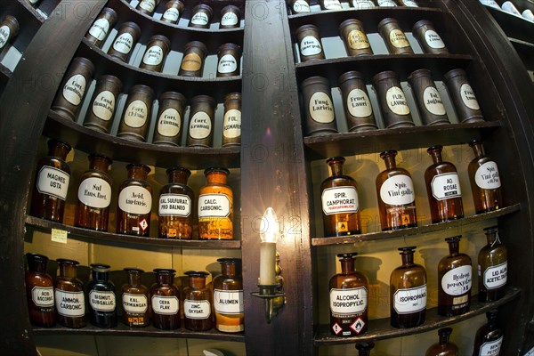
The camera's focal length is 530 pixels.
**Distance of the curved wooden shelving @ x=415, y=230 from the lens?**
The depth is 135 centimetres.

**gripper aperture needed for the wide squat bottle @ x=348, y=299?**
Roughly 9 centimetres.

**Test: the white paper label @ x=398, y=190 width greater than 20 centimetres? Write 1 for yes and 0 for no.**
0

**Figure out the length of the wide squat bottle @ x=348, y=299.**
Estimated 21 centimetres.

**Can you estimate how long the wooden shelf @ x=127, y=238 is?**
Around 55 centimetres, longest side.

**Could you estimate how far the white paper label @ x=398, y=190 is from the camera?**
Roughly 137 centimetres.

